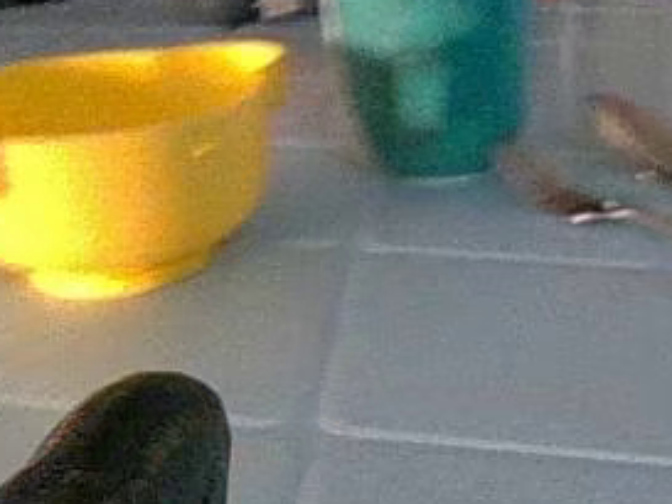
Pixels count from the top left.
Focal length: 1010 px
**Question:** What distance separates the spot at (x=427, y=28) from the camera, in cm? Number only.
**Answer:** 35.4

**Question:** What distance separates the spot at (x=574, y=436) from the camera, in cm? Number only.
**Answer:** 23.3

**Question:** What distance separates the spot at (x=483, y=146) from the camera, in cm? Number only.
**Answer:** 38.7

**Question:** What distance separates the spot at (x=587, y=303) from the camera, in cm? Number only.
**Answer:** 29.5

